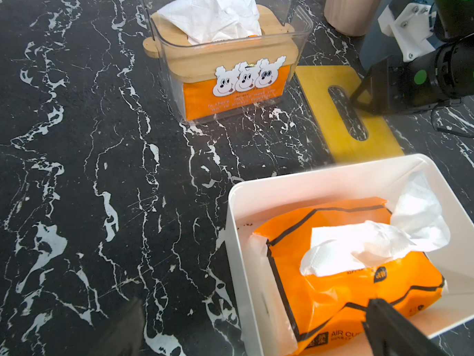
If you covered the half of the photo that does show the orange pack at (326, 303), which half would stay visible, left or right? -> left
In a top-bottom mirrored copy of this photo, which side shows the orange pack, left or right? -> right
